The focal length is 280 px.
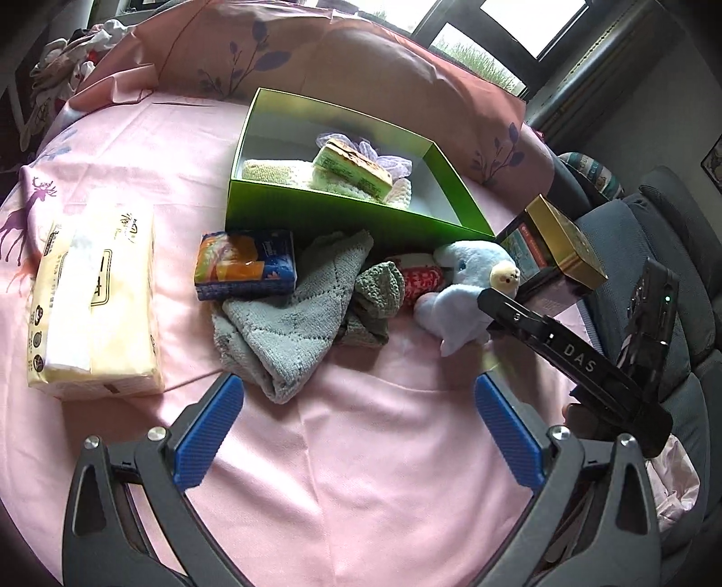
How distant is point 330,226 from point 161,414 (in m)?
0.18

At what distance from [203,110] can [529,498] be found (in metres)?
0.65

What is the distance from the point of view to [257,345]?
0.497 feet

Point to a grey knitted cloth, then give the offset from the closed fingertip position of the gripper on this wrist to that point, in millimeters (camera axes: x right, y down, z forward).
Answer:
(293, 312), offset (-45, -23, 49)

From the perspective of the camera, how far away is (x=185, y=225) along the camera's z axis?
20.0 cm

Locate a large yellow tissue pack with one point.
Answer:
[94, 303]

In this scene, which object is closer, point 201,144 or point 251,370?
point 251,370

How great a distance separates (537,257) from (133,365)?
33.2 centimetres

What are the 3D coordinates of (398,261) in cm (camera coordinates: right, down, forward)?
(3.3, -3.1, 24.6)

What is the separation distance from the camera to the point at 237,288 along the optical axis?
0.568ft

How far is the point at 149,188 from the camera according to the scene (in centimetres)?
19.4

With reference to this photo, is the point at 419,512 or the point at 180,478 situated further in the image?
the point at 419,512

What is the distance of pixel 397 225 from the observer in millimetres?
232

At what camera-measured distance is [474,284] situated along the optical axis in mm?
215

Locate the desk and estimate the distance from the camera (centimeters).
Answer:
[361, 452], 17.0 centimeters

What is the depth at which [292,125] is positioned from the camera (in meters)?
0.30

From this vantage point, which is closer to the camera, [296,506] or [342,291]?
[296,506]

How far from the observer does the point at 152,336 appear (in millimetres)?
117

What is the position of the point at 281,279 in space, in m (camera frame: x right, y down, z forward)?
(-0.054, -0.011, 0.180)

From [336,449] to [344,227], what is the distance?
169mm
